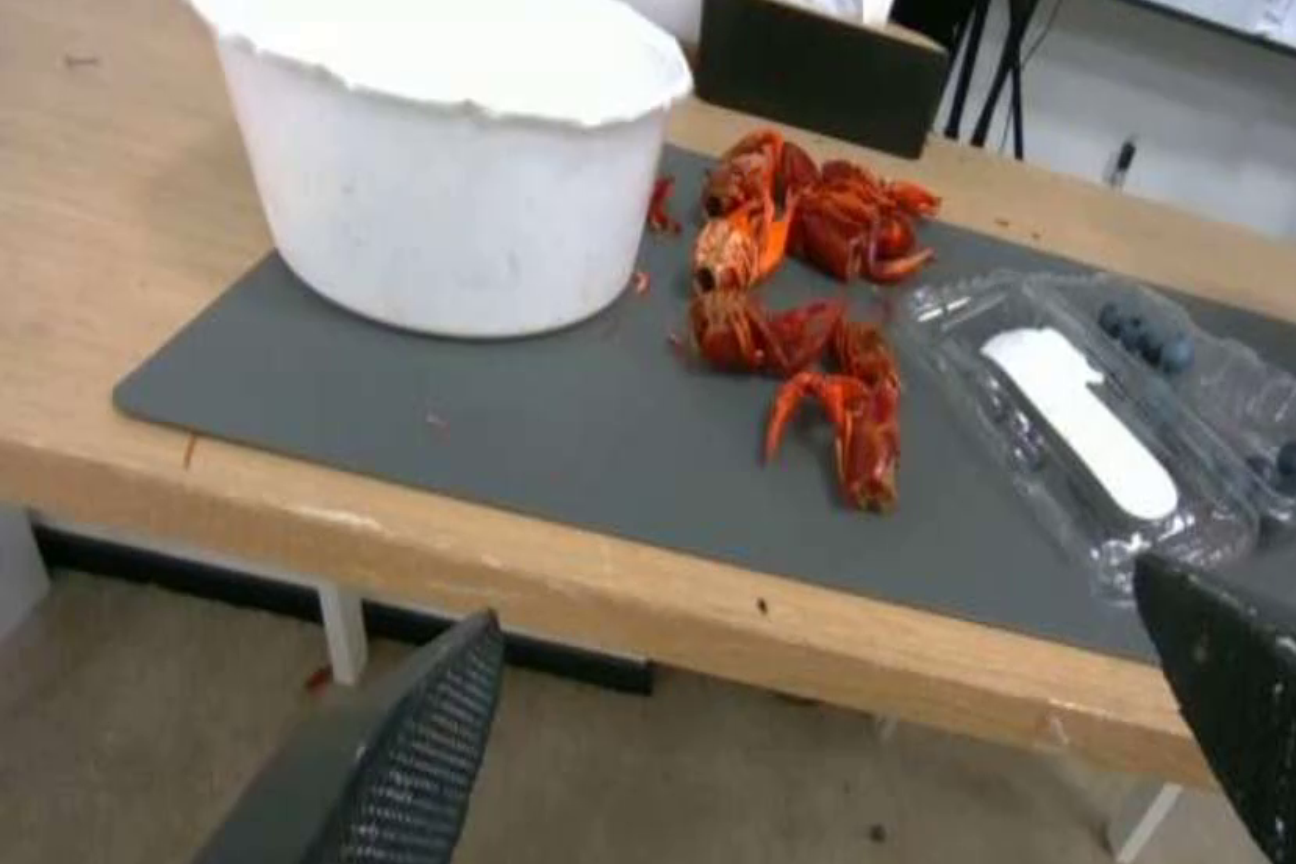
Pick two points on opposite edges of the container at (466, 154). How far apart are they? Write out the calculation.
Real size ≈ 18.4 cm
Endpoints: (249, 154), (658, 154)
Size in pixels = 658 - 249 = 409 px
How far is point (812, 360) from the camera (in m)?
0.40
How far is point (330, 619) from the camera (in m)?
1.12
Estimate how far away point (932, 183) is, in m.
0.70
